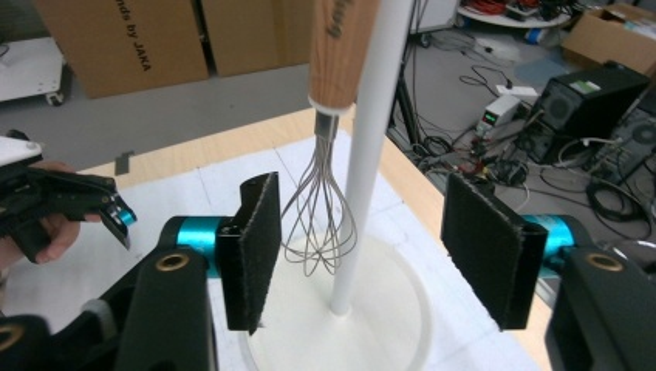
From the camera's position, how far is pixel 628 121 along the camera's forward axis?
4.296 feet

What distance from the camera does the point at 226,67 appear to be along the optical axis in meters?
1.880

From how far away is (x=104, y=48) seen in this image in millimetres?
1579

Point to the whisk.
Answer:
(328, 155)

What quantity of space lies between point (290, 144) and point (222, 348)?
1.092 feet

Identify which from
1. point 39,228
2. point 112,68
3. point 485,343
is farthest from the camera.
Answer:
point 112,68

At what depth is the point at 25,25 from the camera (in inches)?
80.32

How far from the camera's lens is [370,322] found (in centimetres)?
36.1

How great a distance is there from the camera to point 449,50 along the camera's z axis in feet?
7.373

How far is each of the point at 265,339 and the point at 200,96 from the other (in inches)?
66.78

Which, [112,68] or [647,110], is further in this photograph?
[112,68]

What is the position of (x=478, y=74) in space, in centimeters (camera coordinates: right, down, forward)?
(92.3, -67.6, 202.7)

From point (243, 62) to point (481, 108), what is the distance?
1.338 meters

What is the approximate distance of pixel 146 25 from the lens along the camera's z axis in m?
1.580

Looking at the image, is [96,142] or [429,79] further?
[429,79]

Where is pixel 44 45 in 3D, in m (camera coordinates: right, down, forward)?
(-1.638, -0.817, 1.934)

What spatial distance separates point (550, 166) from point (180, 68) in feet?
6.195

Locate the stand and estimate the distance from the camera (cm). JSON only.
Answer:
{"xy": [370, 155], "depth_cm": 19.8}

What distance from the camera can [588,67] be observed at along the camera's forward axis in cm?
207.6
